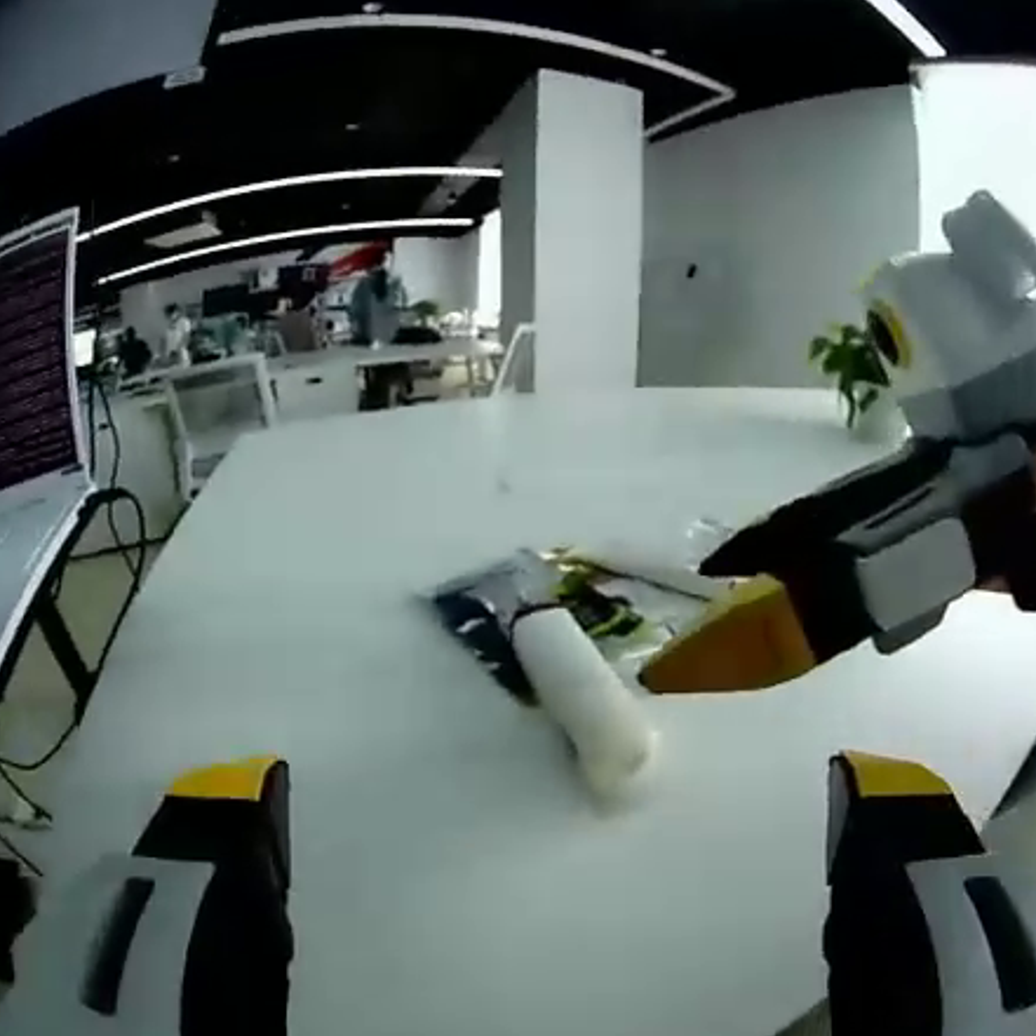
required jaw opening for the white tube at <579, 689>: 4 centimetres.
the white tube at <579, 689> depth estimate: 26 centimetres.
the small plant at <844, 351>–the white tube at <579, 689> distance: 106 centimetres.
